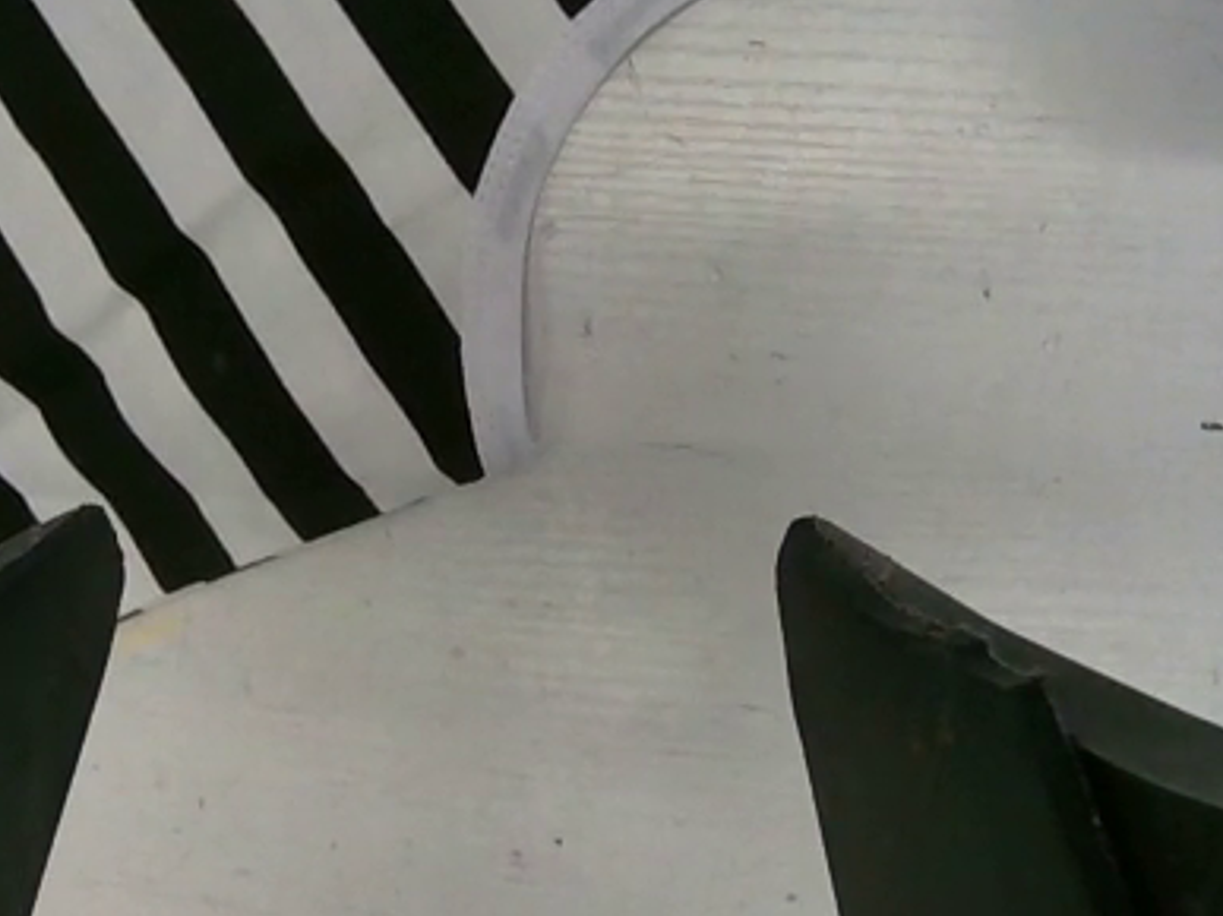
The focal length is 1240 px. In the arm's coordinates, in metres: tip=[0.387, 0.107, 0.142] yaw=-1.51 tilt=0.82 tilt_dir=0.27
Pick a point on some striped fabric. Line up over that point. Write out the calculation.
Striped fabric: pixel (7, 137)
Spot straight below the gripper: (595, 433)
Gap right in the picture: about -0.140 m
Gap up in the picture: about 0.067 m
Picture right, in the arm's axes = (cos(yaw), sin(yaw)) = (cos(-1.51), sin(-1.51)) = (0.061, -0.998)
Picture up, in the arm's axes = (-sin(yaw), cos(yaw)) = (0.998, 0.061)
Move = gap right * picture right + gap up * picture up = -0.140 * (0.061, -0.998) + 0.067 * (0.998, 0.061) = (0.058, 0.144) m
New position = tip + move = (0.387, 0.107) + (0.058, 0.144) = (0.445, 0.251) m
Length of the move = sqrt(0.058^2 + 0.144^2) = 0.155 m
Lined up before the move (within 0.02 m)? 0.155 >= 0.02, so no
